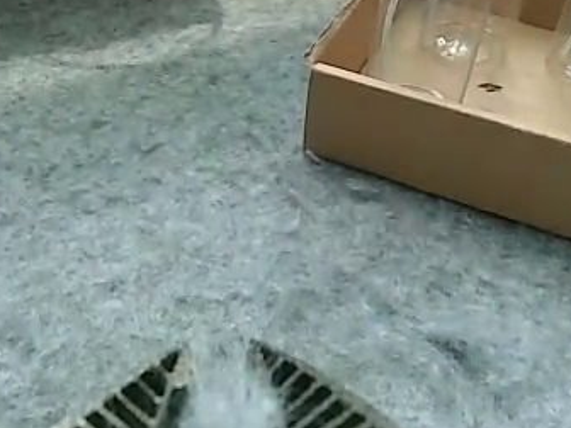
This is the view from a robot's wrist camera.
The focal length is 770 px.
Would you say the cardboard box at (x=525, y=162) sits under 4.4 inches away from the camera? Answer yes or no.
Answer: no
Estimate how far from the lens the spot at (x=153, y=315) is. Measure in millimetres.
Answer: Roughly 245 millimetres from the viewpoint.
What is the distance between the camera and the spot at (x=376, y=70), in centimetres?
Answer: About 34.4 centimetres.
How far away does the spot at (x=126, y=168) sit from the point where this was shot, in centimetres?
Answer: The depth is 29.6 centimetres.
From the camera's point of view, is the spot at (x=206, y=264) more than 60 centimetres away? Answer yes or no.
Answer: no
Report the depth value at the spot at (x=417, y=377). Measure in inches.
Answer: It's 9.4 inches away.
